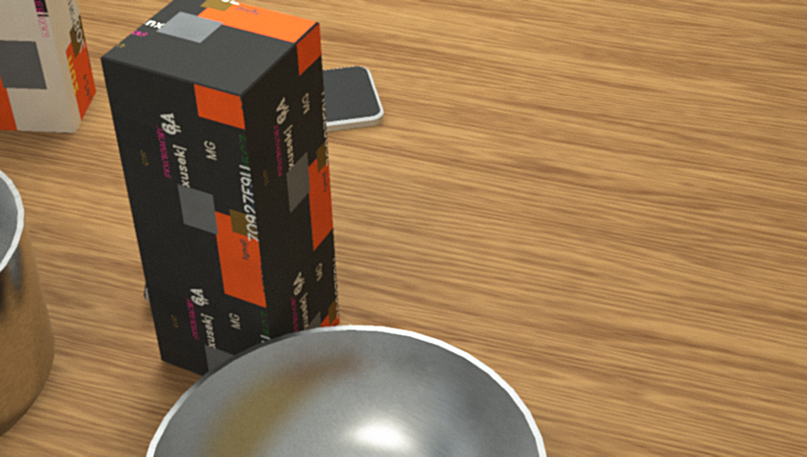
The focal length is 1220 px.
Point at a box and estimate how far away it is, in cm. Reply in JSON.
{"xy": [226, 175], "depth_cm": 57.0}
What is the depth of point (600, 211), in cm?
78.7
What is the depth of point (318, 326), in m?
0.683
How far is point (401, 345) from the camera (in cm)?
62.7
